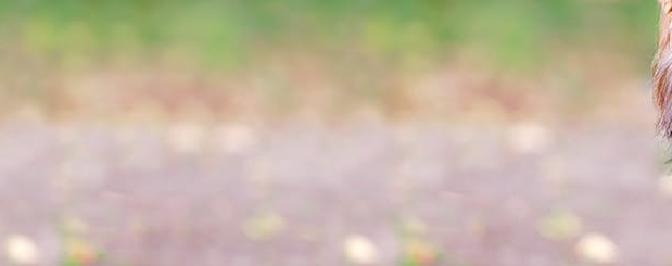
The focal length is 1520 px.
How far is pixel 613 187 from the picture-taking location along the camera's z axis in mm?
9584

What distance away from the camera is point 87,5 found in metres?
11.9

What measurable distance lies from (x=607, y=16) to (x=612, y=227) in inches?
233

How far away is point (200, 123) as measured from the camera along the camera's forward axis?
11.8 meters

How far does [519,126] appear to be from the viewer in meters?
11.8

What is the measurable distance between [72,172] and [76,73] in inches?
111

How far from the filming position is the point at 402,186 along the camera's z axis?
9738mm

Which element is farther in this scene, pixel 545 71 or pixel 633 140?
pixel 545 71

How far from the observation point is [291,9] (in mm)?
12723

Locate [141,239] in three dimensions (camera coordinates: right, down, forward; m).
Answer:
(-1.05, 0.58, 8.40)

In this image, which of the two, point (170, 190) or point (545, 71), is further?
point (545, 71)

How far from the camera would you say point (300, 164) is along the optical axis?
10290 millimetres

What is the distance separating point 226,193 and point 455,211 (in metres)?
1.49

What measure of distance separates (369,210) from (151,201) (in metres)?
1.33

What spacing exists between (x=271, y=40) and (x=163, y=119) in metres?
1.62

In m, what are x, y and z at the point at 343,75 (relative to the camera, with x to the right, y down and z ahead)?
(0.07, -0.49, 12.94)

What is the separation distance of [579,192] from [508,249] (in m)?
1.46

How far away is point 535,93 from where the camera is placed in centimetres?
1295

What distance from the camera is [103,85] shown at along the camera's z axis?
1242 cm

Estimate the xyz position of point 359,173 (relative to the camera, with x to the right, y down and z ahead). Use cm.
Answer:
(16, 27, 1011)
